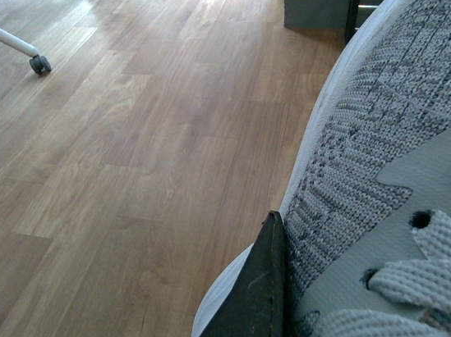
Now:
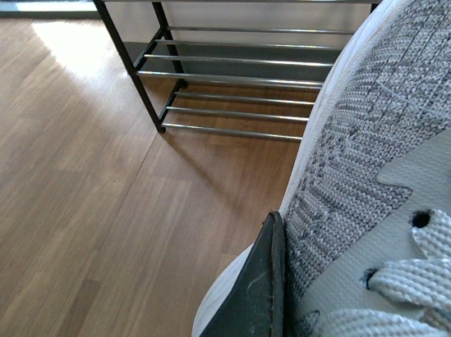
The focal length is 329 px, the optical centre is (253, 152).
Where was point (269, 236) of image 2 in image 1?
on the gripper
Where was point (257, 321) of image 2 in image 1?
on the gripper
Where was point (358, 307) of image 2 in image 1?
on the gripper
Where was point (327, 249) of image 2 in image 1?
on the gripper
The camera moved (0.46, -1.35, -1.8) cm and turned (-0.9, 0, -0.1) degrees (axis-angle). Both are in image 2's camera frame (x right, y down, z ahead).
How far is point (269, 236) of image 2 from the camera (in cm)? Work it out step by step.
Same point in image 1: it moves with the camera, so can't triangulate
Depth ≈ 8.1 cm
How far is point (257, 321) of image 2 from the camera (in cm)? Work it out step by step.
Same point in image 1: it moves with the camera, so can't triangulate
Depth ≈ 5.9 cm
